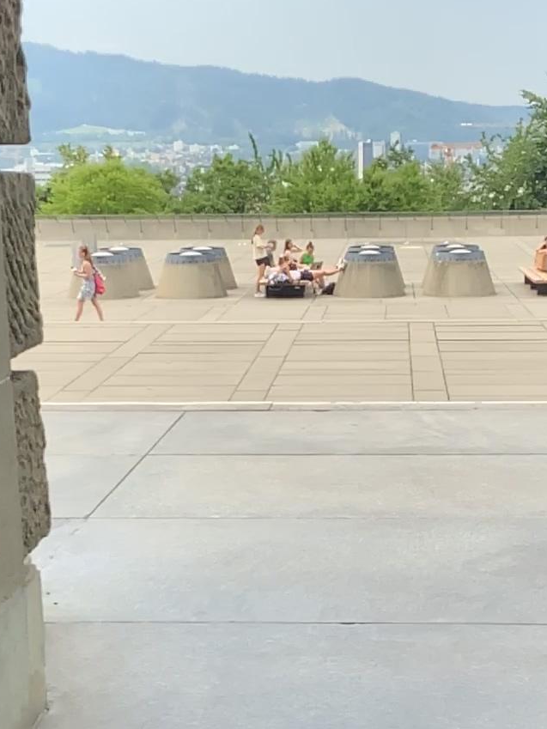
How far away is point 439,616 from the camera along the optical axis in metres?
4.36

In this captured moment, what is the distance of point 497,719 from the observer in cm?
350

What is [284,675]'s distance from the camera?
387 centimetres

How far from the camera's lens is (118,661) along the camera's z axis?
398cm
